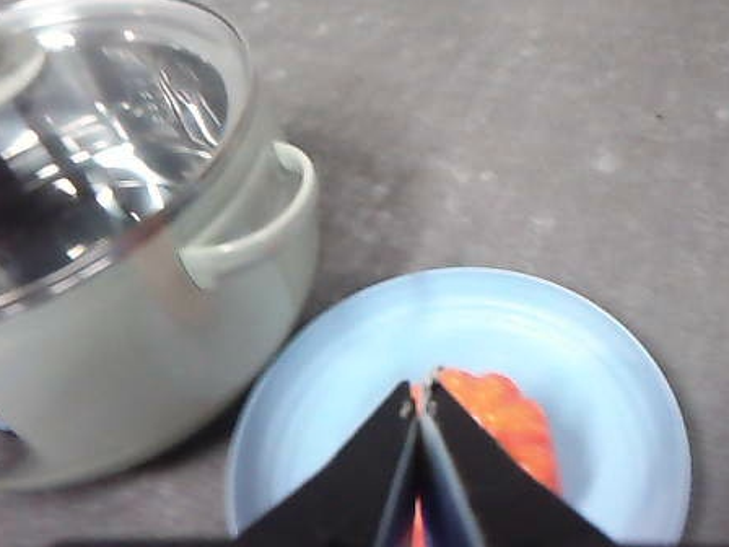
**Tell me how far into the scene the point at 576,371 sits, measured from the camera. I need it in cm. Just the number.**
35.5

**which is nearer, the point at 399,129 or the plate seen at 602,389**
plate seen at 602,389

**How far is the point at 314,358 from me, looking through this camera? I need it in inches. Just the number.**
14.9

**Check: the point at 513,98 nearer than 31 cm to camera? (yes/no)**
no

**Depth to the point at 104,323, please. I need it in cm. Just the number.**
29.1

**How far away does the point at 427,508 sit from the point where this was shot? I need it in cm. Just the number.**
11.7

